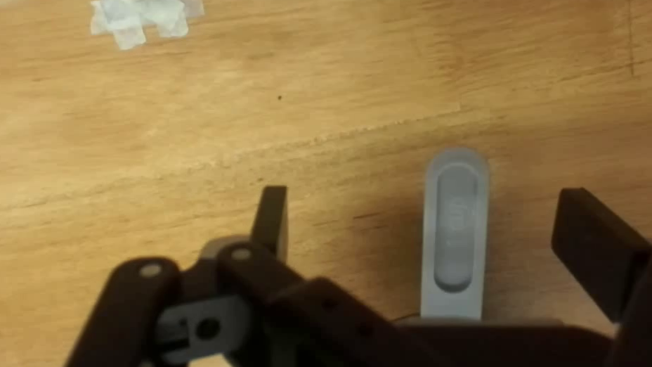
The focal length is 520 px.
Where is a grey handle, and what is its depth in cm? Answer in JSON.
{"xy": [455, 226], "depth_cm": 15.8}
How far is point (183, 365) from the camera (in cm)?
11.5
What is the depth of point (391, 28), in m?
0.199
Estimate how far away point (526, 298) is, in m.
0.227
